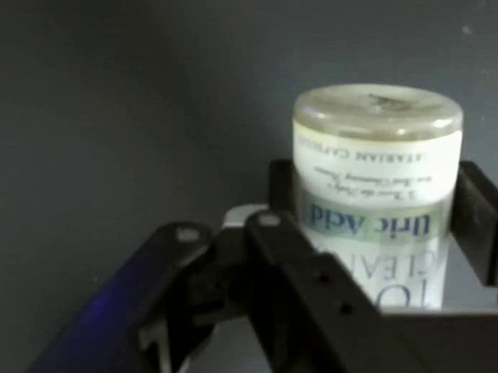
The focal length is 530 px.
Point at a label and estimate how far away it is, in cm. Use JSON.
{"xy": [371, 174], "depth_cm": 14.0}
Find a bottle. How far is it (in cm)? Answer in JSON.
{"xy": [378, 133], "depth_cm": 13.7}
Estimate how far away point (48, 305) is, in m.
0.268
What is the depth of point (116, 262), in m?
0.283
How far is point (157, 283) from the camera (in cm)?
10.0
